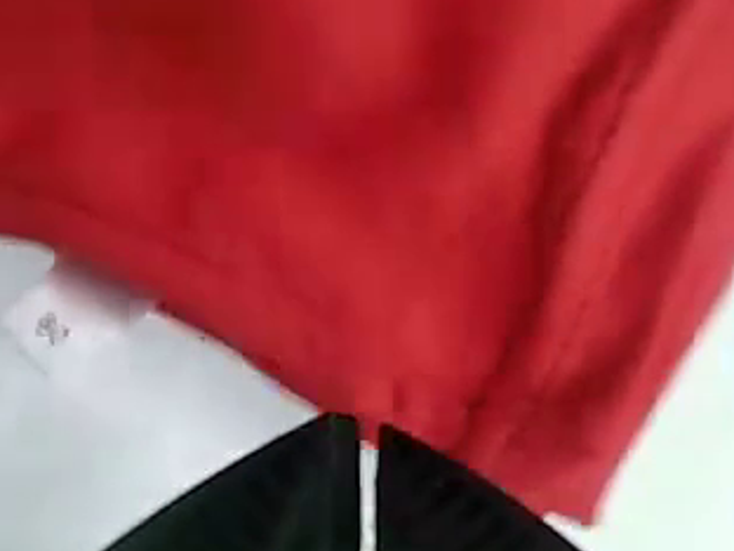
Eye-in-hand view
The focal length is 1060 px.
The distance from the camera to the small white label near x=59, y=323 is 17.7 centimeters.
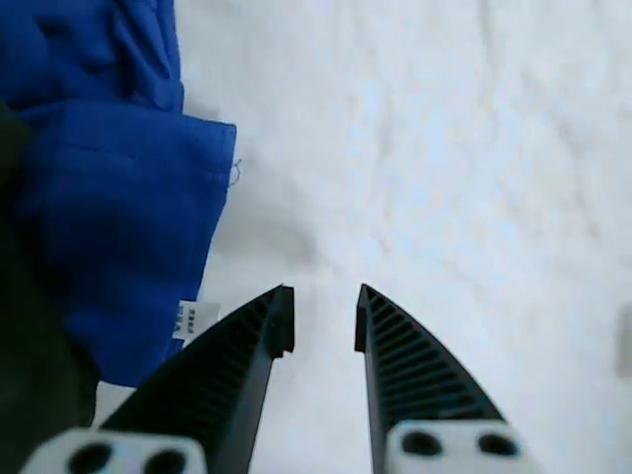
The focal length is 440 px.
The distance from the camera to the white tag near x=193, y=317 is 14.2 centimeters.
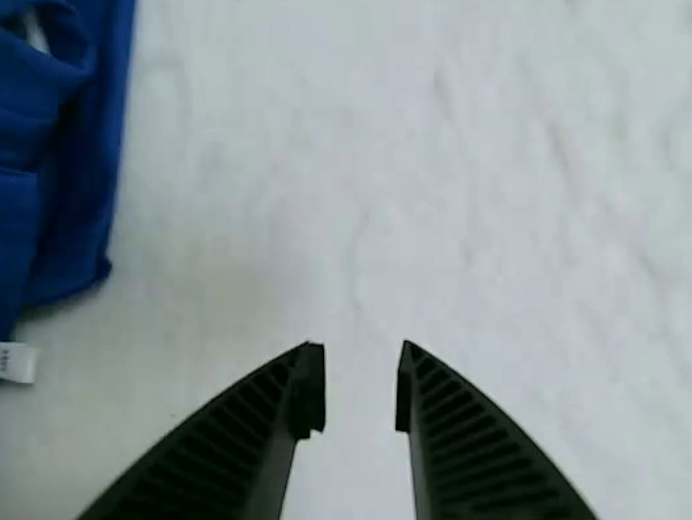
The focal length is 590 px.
The distance from the camera to the blue shirt near x=11, y=159 is 17.2 centimeters.
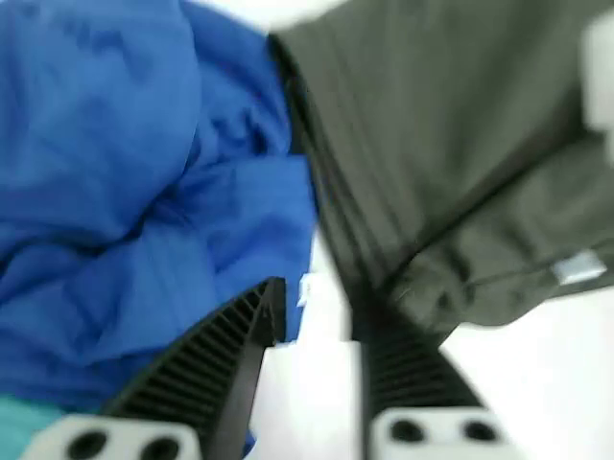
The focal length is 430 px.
The distance from the camera to the blue shirt near x=124, y=172 is 17.0 centimeters.
